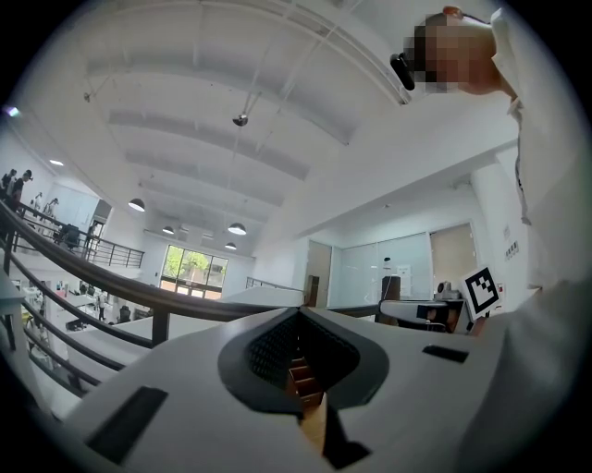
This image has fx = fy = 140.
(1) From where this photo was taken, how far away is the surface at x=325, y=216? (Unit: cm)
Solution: 244.4
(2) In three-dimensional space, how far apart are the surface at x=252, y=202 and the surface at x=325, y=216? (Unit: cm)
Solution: 321.4
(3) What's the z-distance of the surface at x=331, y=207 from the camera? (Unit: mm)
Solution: 2345
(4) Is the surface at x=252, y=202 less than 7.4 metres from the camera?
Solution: Yes
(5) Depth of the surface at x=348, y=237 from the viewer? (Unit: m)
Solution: 4.402
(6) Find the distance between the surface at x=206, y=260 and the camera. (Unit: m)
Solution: 6.456
